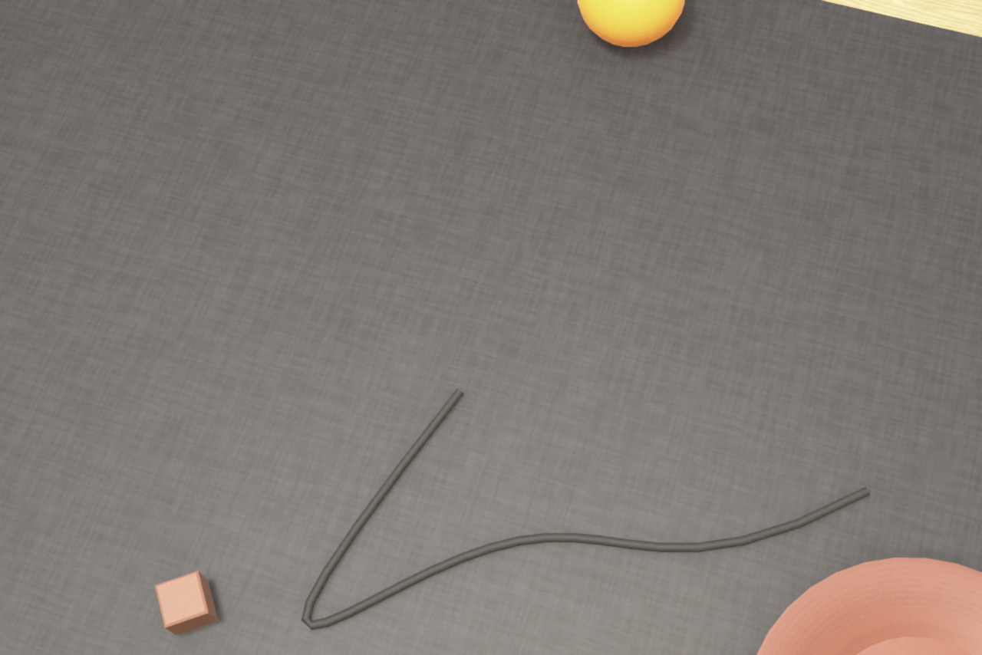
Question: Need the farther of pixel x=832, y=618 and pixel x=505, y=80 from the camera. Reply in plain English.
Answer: That's pixel x=505, y=80.

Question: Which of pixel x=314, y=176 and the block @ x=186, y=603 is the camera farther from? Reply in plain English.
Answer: Probably pixel x=314, y=176.

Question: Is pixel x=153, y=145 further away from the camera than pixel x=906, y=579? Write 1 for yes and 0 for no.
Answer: 1

